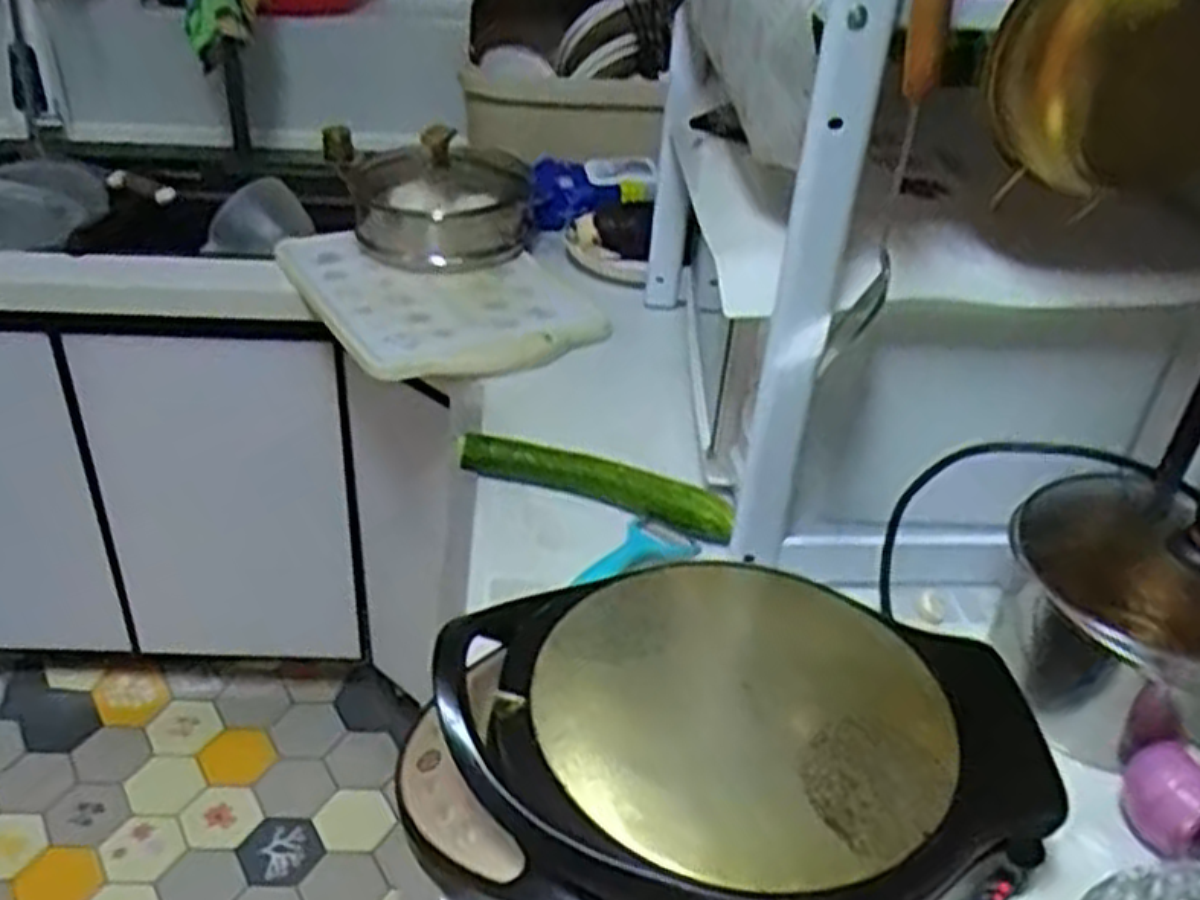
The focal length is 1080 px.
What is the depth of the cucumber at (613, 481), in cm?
94.7
